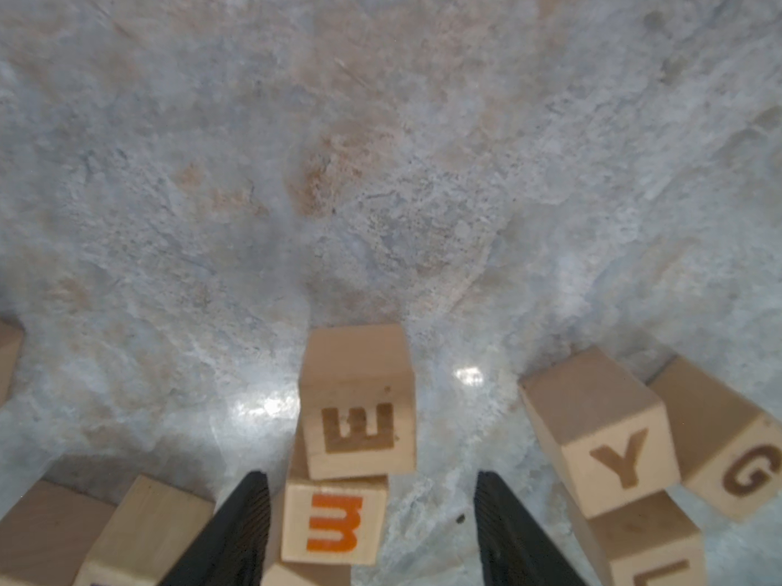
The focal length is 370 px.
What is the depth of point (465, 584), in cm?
16.3
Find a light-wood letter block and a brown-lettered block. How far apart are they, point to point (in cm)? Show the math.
Light-wood letter block: at (19, 571), depth ≈ 11.1 cm
Brown-lettered block: at (740, 453), depth ≈ 10.8 cm
Gap in the image plane ≈ 21.4 cm
Depth gap = 11.1 − 10.8 = 0.3 cm
Distance = √(gap in the image plane² + depth gap²) = √(21.4² + 0.3²) = 21.4 cm
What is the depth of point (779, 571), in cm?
17.2
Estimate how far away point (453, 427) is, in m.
0.137
